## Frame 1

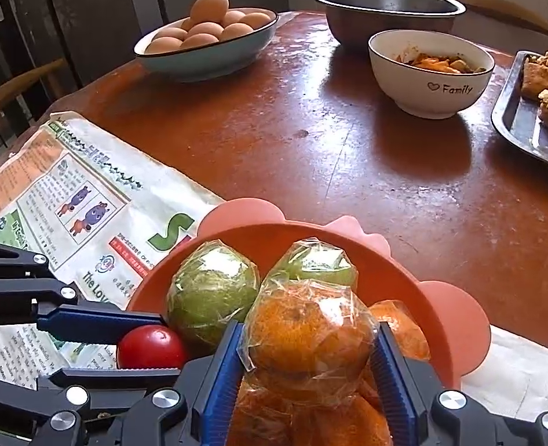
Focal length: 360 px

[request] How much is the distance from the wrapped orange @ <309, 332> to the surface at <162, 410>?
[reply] 0.046 metres
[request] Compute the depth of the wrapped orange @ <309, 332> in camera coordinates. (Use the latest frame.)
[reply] 0.098 metres
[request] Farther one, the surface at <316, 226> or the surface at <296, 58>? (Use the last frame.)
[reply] the surface at <296, 58>
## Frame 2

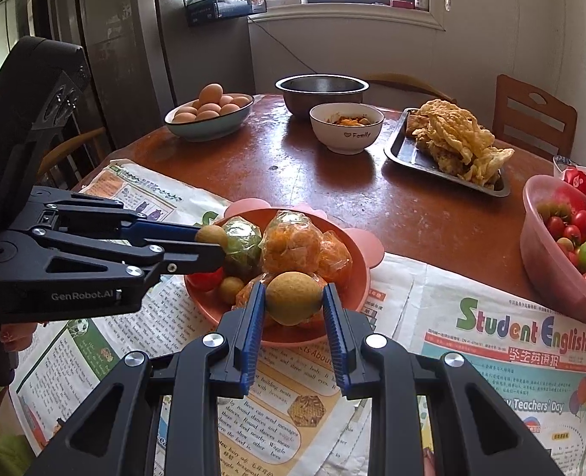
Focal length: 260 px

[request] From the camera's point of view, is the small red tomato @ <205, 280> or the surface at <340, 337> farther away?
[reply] the small red tomato @ <205, 280>
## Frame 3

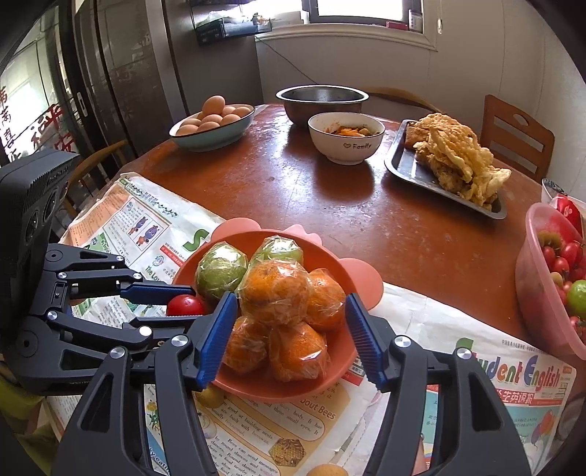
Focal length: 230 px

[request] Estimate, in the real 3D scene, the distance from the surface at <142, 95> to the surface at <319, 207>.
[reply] 0.899 metres
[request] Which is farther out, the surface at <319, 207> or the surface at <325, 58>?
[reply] the surface at <325, 58>
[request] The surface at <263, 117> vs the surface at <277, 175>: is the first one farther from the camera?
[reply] yep
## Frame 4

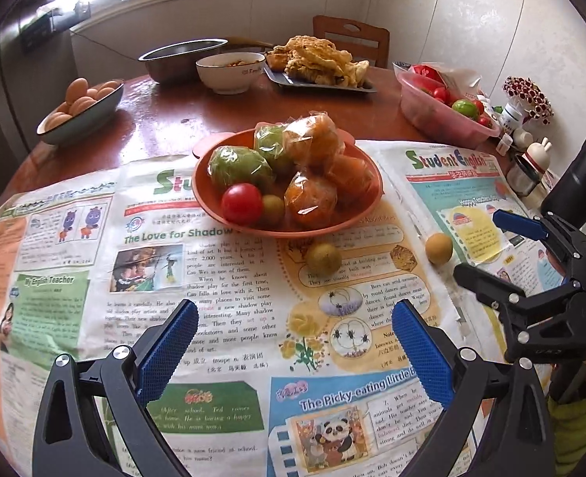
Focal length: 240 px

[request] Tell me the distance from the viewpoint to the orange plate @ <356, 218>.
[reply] 0.163 metres
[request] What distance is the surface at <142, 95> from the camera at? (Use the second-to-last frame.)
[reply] 0.608 metres
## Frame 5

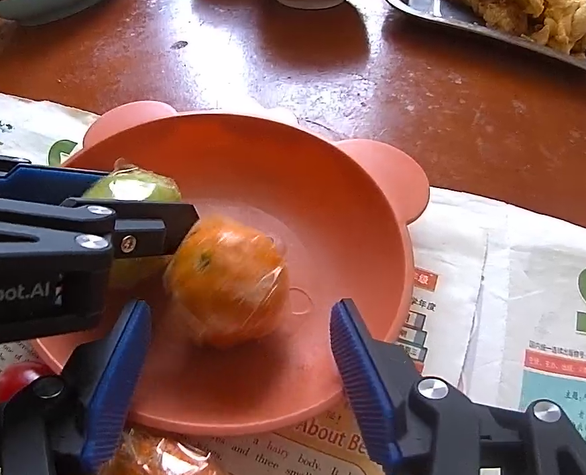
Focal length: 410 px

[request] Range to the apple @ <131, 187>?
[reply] 0.139 metres
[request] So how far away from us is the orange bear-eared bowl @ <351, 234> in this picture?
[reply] 0.155 metres
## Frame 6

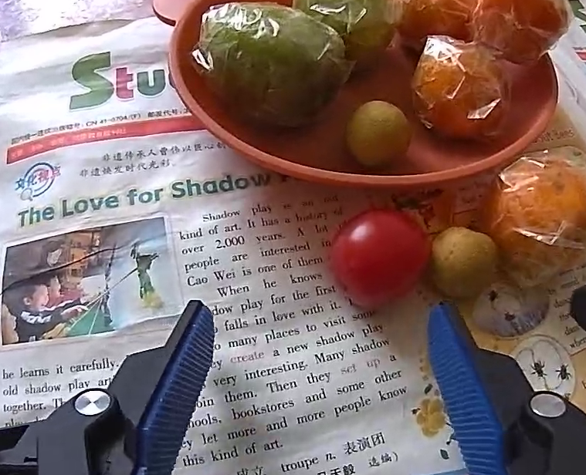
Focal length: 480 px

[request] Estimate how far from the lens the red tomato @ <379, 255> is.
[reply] 0.128 metres
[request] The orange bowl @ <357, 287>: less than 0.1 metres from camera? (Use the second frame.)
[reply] nope
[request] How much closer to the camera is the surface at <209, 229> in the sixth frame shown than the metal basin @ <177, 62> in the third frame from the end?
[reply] 0.152 metres
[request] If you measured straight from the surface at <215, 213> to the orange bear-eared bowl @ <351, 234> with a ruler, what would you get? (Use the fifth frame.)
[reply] 0.059 metres
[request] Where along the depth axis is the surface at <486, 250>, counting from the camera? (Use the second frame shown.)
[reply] 0.231 metres
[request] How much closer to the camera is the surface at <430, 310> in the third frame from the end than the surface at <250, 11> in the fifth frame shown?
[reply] 0.144 metres
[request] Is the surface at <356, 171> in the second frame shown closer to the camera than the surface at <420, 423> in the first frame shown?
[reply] nope
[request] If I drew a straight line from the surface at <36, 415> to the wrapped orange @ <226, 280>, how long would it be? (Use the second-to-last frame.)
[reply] 0.067 metres
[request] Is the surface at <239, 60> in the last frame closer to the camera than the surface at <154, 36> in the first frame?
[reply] yep
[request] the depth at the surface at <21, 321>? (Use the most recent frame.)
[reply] 0.130 metres
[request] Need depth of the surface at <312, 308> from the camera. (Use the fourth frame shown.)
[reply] 0.148 metres
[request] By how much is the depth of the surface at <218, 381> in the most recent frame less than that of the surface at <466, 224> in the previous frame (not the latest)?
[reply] 0.044 metres
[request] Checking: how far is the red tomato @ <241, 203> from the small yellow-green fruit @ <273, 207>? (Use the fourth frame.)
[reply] 0.027 metres
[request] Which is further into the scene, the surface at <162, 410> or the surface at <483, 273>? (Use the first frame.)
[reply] the surface at <483, 273>
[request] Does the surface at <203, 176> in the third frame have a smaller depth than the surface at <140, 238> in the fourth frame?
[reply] nope
